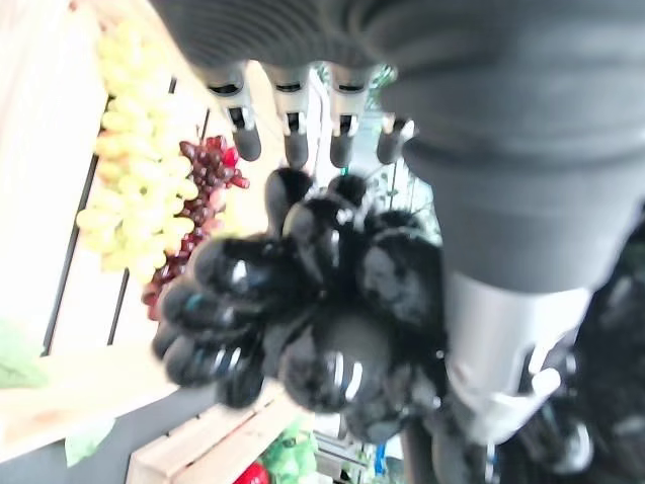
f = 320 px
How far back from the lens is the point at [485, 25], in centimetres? Estimated at 4.3 centimetres.
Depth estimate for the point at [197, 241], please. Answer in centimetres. That's 41.1 centimetres.
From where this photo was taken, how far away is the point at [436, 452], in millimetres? 112 millimetres, roughly.
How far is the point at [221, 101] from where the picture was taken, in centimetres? 13.8 centimetres, roughly.
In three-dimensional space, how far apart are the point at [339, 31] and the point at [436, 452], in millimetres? Roughly 132 millimetres.
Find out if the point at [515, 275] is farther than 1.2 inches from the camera yes
